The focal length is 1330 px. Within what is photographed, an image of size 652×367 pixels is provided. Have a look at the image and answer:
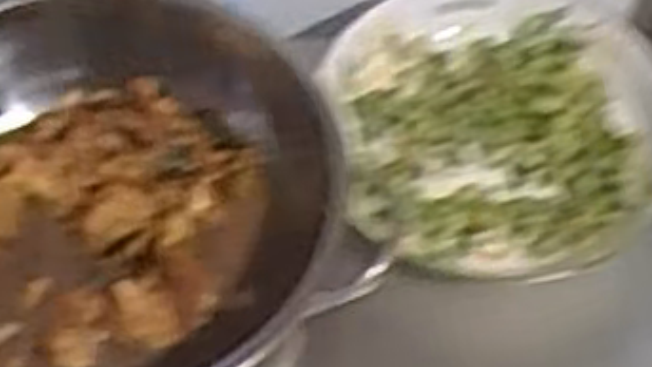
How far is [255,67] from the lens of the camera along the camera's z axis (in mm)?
784

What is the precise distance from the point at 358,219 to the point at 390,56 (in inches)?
5.28

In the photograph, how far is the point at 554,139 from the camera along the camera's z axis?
2.522 feet

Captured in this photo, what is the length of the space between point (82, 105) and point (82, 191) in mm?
58

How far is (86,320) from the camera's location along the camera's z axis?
2.300ft

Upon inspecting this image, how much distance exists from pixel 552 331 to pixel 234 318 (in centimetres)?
17.5

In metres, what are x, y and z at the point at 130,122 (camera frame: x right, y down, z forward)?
(-0.114, -0.035, 0.769)

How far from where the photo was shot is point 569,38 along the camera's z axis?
0.806m

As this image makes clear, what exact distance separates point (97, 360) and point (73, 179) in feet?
0.405

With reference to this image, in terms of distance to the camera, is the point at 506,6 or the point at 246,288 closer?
the point at 246,288

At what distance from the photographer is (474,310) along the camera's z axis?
2.378 ft

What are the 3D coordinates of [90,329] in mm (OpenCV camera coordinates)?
(-123, 77, 693)

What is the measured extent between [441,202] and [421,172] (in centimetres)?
2.5

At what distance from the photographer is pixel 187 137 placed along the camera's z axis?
0.769 meters

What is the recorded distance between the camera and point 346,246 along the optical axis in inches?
27.61

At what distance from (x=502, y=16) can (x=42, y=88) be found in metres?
0.280

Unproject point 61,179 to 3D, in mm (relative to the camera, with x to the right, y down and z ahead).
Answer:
(-151, -2, 755)

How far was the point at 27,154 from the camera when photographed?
0.765 meters

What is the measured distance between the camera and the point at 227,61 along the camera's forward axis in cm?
78.3

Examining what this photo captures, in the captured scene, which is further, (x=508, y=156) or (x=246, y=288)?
(x=508, y=156)
